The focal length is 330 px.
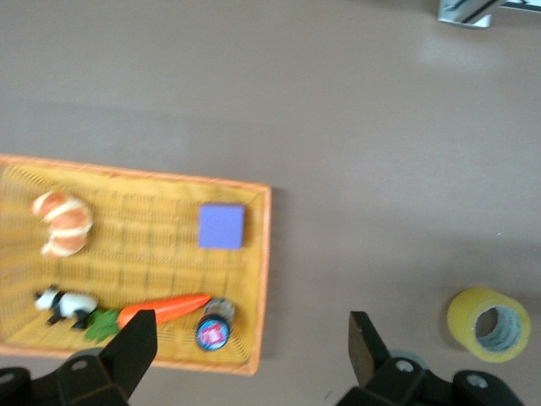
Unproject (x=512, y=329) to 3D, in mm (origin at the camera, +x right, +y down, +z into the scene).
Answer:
(392, 201, 532)

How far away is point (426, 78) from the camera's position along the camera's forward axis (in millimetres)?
535

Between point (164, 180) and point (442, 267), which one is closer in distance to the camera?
point (164, 180)

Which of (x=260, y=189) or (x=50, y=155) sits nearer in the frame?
(x=260, y=189)

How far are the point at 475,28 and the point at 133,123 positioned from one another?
57.5 centimetres

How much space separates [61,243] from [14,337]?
0.162 m

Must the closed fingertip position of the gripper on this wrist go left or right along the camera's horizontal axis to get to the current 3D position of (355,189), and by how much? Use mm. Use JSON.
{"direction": "right", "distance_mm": 146}

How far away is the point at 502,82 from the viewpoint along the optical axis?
0.542m

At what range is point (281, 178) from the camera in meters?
0.534

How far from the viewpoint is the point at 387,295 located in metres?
0.558

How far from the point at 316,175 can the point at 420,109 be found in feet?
0.670

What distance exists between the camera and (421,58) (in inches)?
20.96

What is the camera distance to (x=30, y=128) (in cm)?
50.9

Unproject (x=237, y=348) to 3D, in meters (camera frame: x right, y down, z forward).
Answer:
(-0.055, 0.222, 0.511)

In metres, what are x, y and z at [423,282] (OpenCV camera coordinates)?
(0.259, 0.131, 0.560)

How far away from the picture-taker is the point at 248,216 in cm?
50.0

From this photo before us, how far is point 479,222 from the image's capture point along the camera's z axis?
0.558m

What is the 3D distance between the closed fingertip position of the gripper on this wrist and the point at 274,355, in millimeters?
436

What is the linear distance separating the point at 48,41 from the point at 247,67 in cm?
30.8

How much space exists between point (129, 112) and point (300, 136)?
27.4cm

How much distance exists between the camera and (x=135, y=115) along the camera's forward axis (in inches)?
20.31

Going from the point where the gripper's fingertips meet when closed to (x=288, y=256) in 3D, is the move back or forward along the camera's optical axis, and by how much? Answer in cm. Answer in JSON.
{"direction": "forward", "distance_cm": 38.0}

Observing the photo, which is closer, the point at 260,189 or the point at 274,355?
the point at 260,189

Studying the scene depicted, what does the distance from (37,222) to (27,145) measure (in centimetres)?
12.1

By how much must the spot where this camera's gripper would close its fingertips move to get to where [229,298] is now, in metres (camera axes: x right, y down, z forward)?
(-0.061, 0.087, 0.371)
